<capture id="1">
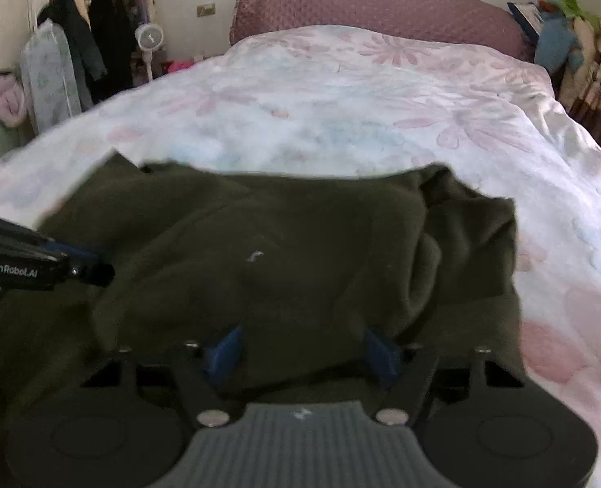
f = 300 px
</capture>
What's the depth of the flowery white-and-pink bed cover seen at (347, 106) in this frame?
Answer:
59.9 centimeters
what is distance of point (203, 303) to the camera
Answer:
14.1 centimeters
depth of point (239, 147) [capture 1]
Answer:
45.6 centimeters
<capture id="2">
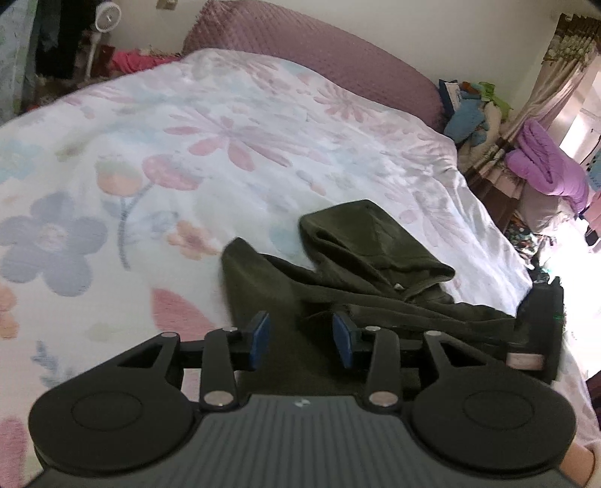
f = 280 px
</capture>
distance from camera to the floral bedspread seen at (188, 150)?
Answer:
54.0 centimeters
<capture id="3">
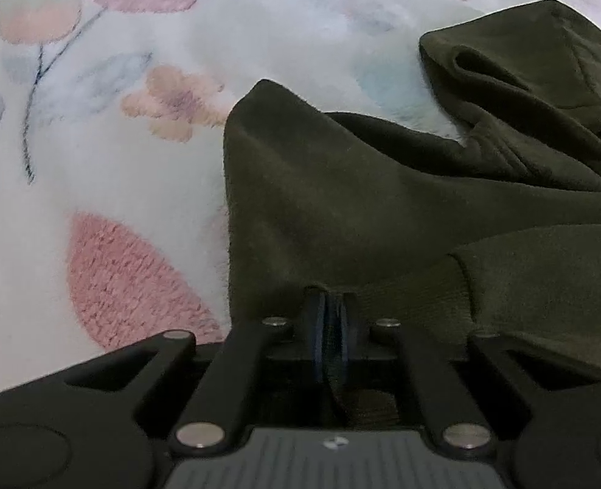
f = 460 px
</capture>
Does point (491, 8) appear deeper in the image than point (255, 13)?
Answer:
yes
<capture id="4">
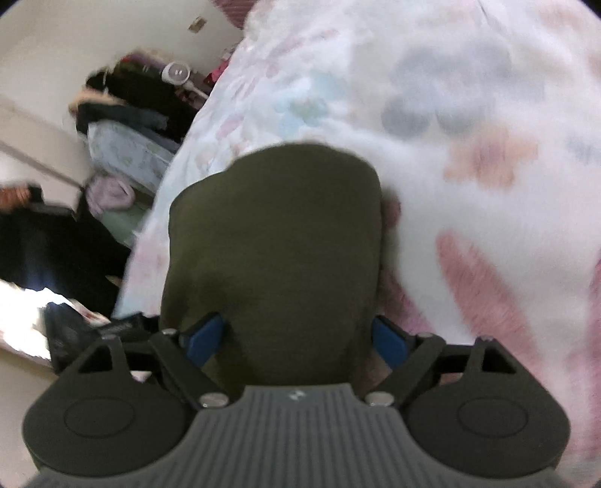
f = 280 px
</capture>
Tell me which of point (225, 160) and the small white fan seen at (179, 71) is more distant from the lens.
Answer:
the small white fan seen at (179, 71)
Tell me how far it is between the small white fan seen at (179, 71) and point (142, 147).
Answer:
79.7 centimeters
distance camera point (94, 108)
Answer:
154.5 centimeters
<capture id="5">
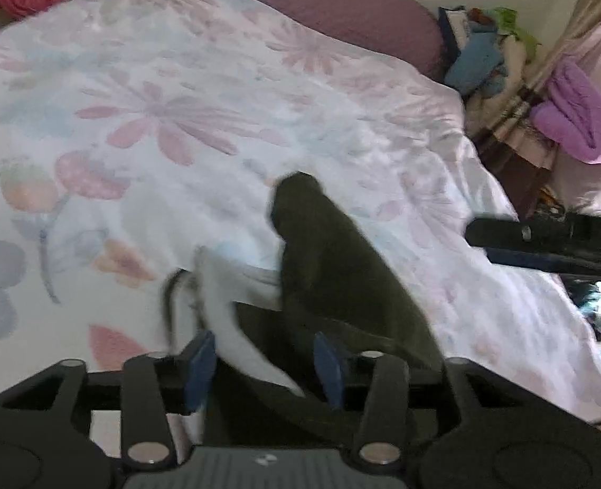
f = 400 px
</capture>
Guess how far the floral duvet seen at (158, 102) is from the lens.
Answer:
76.9 centimeters
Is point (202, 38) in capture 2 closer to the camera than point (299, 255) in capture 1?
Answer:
no
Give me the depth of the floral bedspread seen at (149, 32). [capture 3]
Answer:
31.7 centimeters
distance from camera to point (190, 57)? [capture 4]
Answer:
208.9 centimeters
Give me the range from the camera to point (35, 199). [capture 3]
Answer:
21.6 centimeters
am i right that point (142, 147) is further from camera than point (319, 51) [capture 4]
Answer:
yes
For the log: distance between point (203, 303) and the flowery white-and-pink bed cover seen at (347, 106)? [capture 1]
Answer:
57.8 centimeters
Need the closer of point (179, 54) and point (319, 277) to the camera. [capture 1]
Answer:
point (319, 277)
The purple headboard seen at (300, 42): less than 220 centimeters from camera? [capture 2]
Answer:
yes
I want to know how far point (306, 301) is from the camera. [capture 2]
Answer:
33.2 centimeters
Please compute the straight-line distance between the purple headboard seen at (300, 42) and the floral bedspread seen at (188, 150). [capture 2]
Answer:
146.6 centimeters
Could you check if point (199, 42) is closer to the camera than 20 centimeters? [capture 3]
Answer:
no
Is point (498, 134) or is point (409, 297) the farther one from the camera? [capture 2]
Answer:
point (498, 134)
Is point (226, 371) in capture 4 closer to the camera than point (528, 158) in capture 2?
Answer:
yes
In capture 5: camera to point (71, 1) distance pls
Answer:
108.2 centimeters
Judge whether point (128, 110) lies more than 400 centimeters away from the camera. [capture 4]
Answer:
no
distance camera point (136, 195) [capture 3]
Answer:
22.4 centimeters
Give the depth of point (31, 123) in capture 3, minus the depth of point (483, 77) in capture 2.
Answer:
-131.7 centimeters
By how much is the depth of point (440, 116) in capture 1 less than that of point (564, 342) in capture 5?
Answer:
23.7 centimeters
